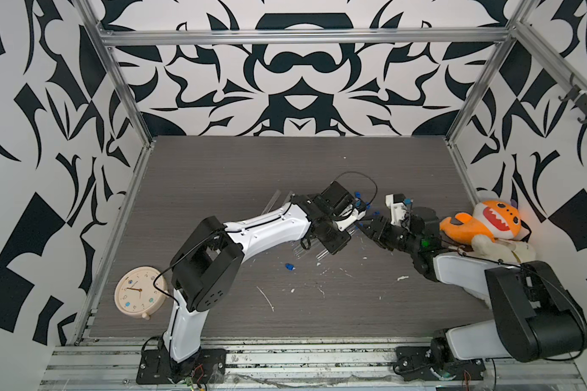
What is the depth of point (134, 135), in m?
1.24
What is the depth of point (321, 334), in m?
0.81
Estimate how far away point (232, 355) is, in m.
0.77
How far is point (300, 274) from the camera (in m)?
0.90
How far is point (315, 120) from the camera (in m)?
1.24
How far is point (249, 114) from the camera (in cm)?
120.7
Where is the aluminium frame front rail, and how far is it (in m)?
(376, 365), 0.763 m
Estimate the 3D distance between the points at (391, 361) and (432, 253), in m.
0.29
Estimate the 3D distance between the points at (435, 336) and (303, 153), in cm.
73.5
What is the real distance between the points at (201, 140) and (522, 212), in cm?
109.5
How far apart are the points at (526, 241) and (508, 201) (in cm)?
13.3
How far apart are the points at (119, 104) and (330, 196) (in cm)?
83.3
